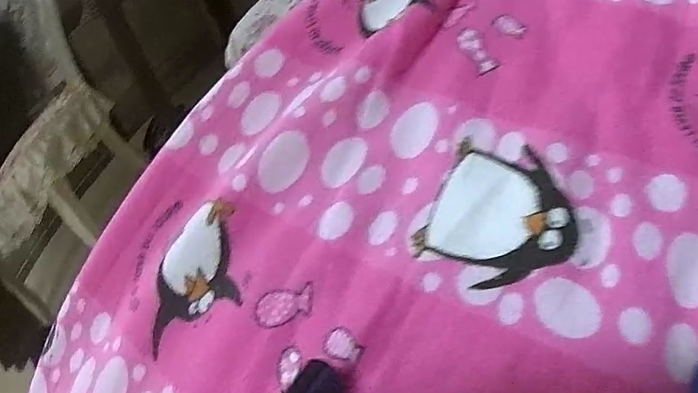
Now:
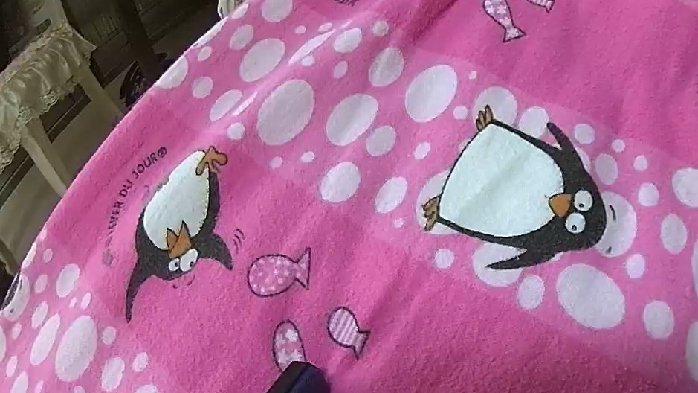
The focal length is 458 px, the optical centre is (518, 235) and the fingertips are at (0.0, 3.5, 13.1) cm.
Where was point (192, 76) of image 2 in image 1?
[199, 134]
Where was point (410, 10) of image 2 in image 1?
[389, 54]
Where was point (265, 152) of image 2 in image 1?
[268, 199]
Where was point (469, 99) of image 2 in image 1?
[449, 133]
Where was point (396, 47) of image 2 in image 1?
[380, 90]
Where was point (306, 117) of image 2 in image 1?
[302, 164]
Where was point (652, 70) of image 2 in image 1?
[624, 82]
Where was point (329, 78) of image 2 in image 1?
[320, 126]
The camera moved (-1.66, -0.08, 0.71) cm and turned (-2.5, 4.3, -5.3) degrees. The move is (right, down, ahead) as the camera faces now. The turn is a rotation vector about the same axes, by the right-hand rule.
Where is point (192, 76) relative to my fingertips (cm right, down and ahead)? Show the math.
Match in image 1: (199, 134)
Lens distortion: too large to triangulate
Estimated depth ~ 14.4 cm
Right of the camera ~ -13.3 cm
Down from the camera ~ -6.5 cm
From the fingertips = (right, down, depth) - fingertips = (-13.3, -6.5, 14.4) - (0.0, 3.5, 13.1) = (-13.3, -10.0, 1.3) cm
Is that point where the fingertips would close? no
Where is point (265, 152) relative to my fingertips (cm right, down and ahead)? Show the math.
Match in image 1: (268, 199)
Lens distortion: large, but it has little effect on this depth
Without the rotation = (268, 199) rotated by (2.5, -4.3, 5.3) degrees = (226, 151)
Parallax in x = 226 - 265 = -39 px
Pixels from centre = 226 - 518 = -292 px
Depth = (focal length * move right - pixels from centre * move ahead) / parallax = (458 * (-1.66) - (-292) * 0.71) / (-39) = (-760.28 - (-207.32)) / (-39) = -552.96 / (-39) = 14.2 cm
Right of the camera ~ -8.9 cm
Down from the camera ~ -2.9 cm
From the fingertips = (right, down, depth) - fingertips = (-8.9, -2.9, 14.2) - (0.0, 3.5, 13.1) = (-8.9, -6.4, 1.1) cm
Is that point where the fingertips would close? no
